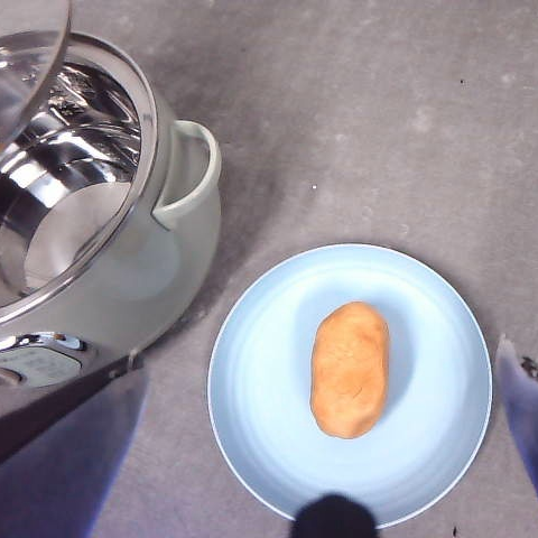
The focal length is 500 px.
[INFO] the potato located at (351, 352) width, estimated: 4.9 cm.
